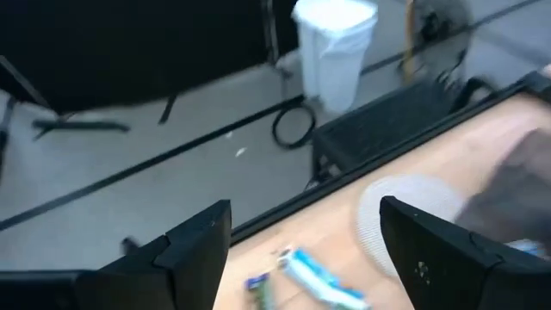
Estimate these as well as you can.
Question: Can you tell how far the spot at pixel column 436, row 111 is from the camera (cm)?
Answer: 98.5 cm or so.

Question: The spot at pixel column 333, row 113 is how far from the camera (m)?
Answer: Its depth is about 1.896 m.

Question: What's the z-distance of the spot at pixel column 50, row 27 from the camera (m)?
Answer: Its depth is about 1.584 m.

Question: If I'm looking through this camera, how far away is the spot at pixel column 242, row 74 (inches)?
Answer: Looks like 88.9 in.

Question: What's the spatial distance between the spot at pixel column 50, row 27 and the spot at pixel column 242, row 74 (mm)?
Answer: Somewhere around 1224 mm.

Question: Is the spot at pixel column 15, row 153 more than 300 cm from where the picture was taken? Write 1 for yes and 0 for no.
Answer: 0

